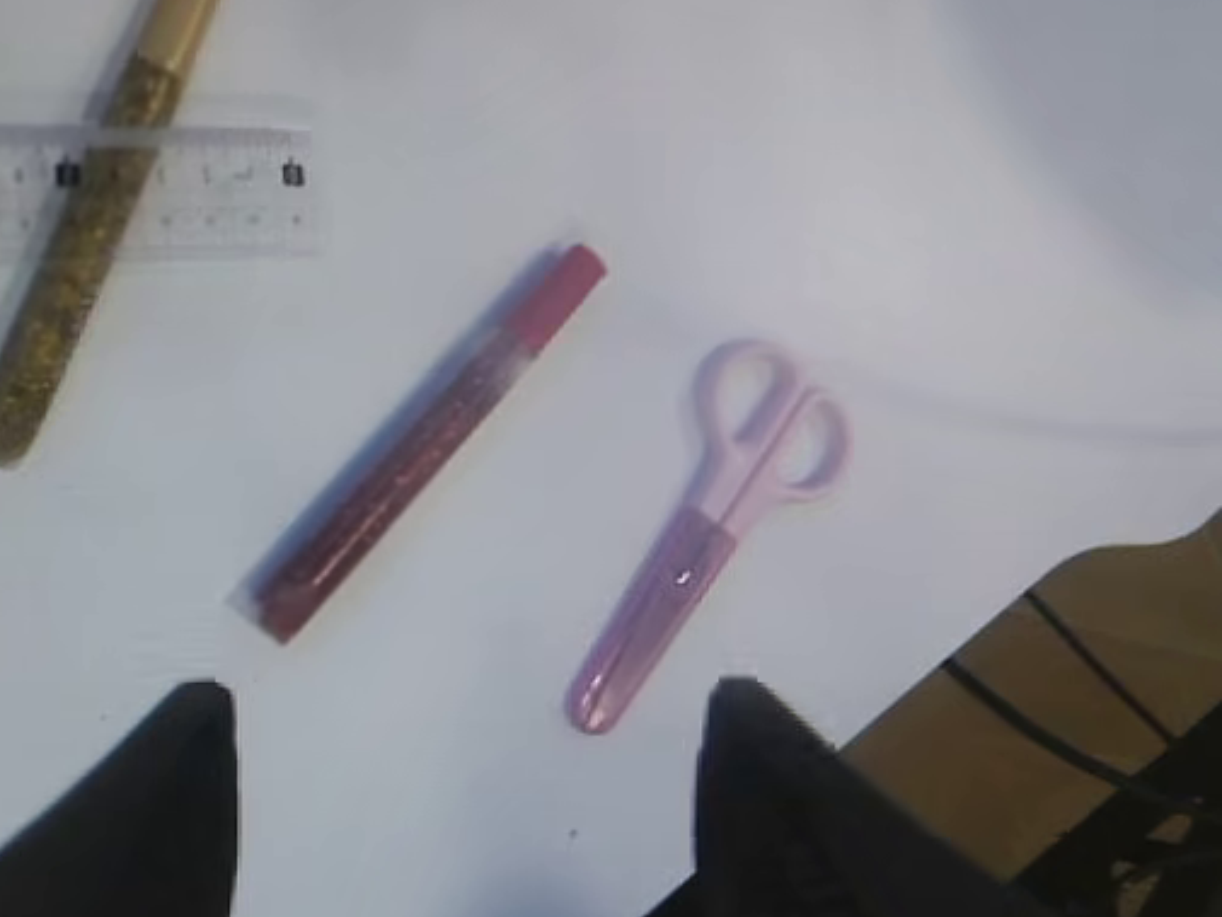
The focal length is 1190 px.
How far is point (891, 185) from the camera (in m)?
0.354
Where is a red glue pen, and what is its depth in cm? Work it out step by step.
Position in the image: (427, 441)
Edges: (260, 626), (597, 259)
Size in the image = sqrt((597 - 260)**2 + (626 - 259)**2) = 498 px
True size ~ 12.7 cm
Depth = focal length * true size / size in the image = 1190 * 12.7 / 498 = 30.3 cm
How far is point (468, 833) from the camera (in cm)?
31.6
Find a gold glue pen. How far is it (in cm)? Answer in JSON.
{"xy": [95, 199], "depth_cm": 26.5}
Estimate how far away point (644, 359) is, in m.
0.328
